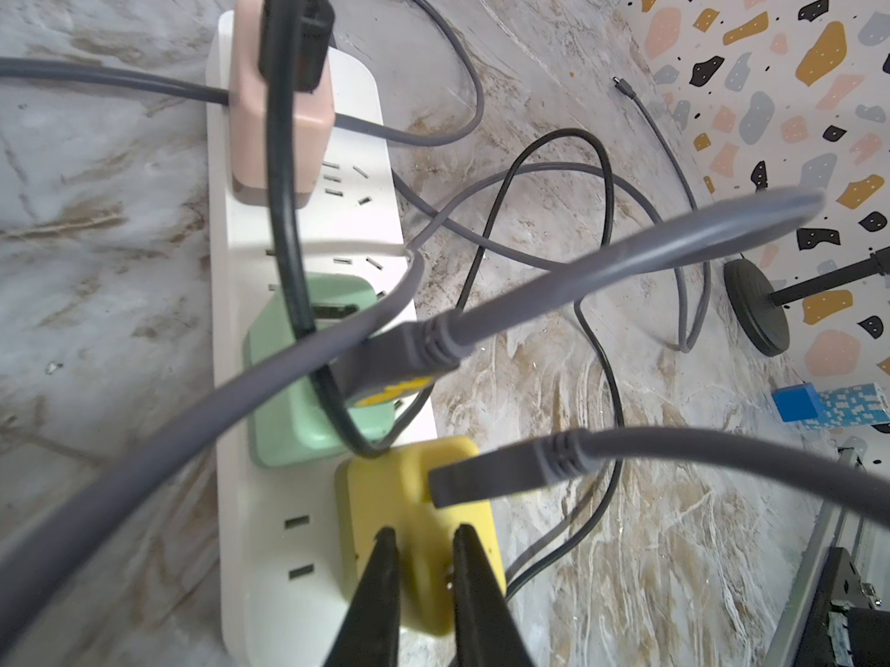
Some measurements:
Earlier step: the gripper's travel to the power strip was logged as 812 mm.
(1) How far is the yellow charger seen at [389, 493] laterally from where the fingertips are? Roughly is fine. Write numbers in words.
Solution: eight millimetres left
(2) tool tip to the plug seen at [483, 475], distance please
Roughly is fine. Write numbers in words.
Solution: twenty-seven millimetres
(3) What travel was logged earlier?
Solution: 812 mm.
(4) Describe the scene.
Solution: A white power strip lies on a marbled surface with pink, green and yellow chargers plugged into it. Grey and black cables run across and around it. A wall or panel with a colourful terrazzo pattern is in the upper right.
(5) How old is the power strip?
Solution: I can't tell its age from a photo.
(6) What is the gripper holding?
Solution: Nothing that I can clearly see.
